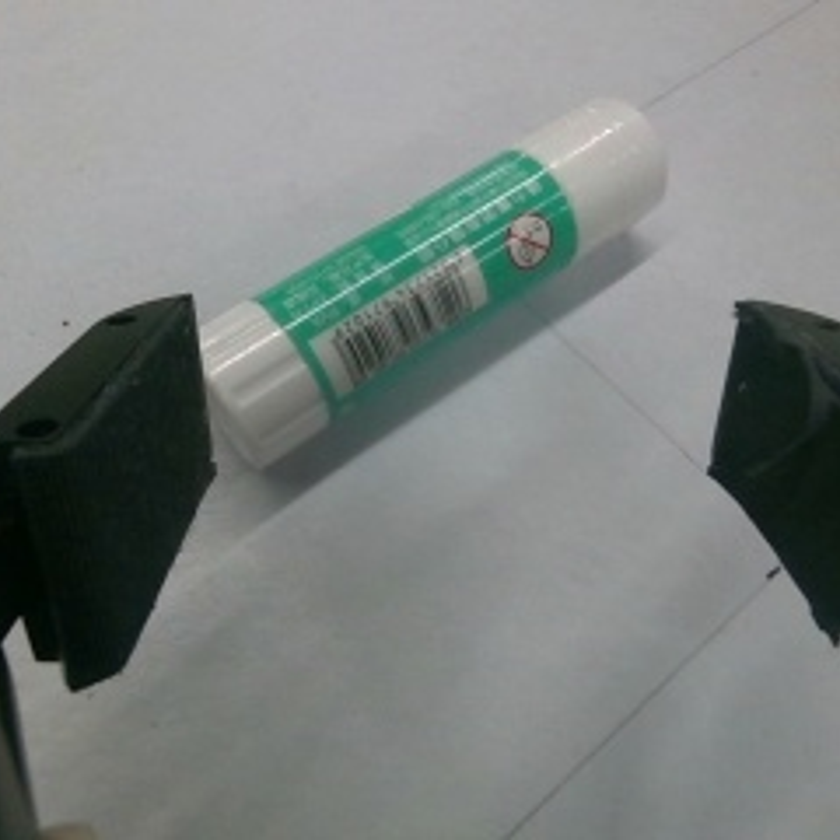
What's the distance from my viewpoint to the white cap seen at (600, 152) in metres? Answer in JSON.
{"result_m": 0.142}
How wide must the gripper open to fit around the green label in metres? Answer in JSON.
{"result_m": 0.022}
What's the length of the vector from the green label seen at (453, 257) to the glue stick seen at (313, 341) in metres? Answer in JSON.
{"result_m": 0.028}
